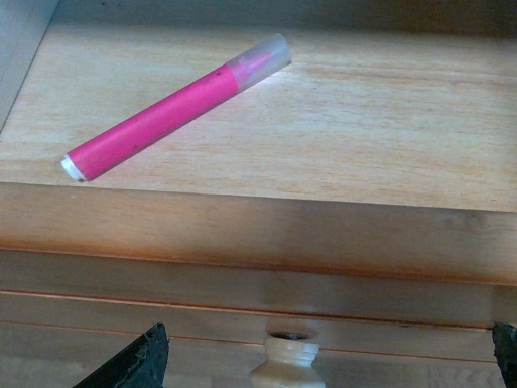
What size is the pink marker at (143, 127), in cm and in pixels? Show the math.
Actual span ≈ 12.6 cm
Edges: (67, 173), (286, 44)
Span in the image = √((286 - 67)² + (173 - 44)²) = 254 px
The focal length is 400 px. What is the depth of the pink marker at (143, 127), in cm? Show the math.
Distance = focal length · actual span / span in the image = 400 · 12.6 / 254 = 19.8 cm
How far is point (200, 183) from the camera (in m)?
0.189
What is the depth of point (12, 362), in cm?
46.5
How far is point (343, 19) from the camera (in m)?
0.227
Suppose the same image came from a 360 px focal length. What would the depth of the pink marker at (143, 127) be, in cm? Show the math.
Distance = focal length · actual span / span in the image = 360 · 12.6 / 254 = 17.9 cm
